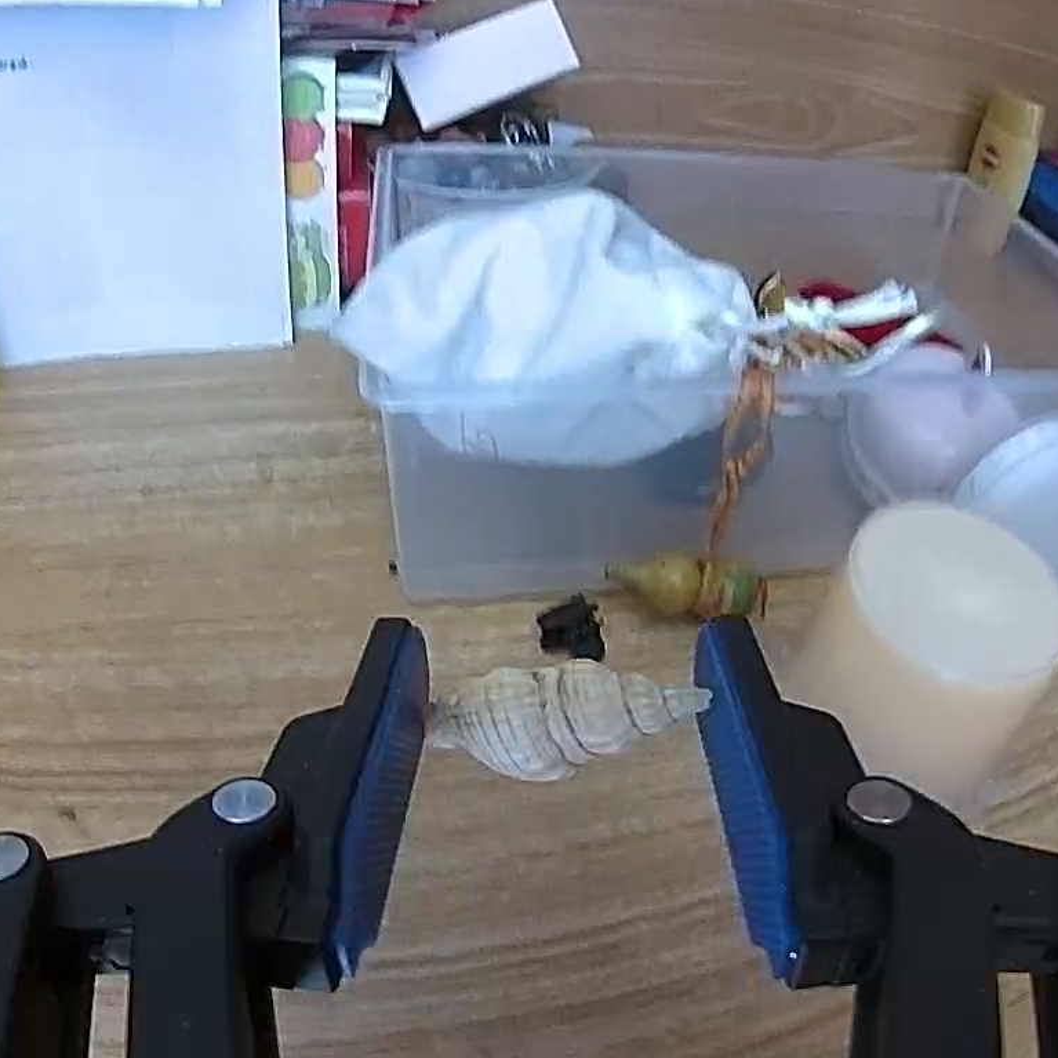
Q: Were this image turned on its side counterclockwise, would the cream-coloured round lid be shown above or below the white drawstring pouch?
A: Above.
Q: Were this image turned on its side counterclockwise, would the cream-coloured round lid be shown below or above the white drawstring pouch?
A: Above.
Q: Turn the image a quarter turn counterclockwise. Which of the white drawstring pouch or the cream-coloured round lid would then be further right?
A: The cream-coloured round lid.
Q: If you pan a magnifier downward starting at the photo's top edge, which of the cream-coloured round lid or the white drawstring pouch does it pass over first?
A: The white drawstring pouch.
